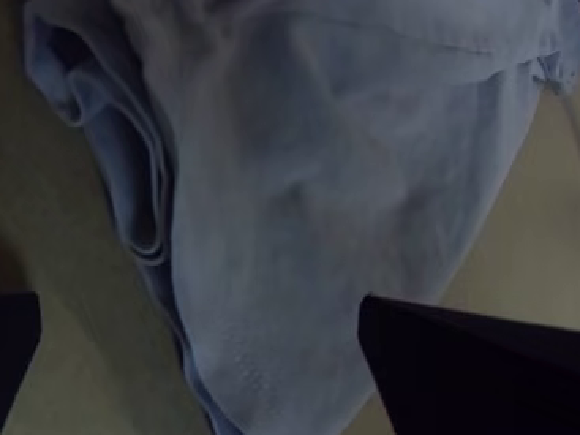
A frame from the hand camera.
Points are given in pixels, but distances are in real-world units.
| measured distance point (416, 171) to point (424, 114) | 1 inch |
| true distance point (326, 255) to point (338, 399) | 2 inches |
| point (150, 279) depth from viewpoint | 5 inches |
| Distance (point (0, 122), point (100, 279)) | 2 inches |
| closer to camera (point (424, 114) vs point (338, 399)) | point (338, 399) |
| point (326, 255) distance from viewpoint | 7 inches |
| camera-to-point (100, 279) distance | 5 inches |
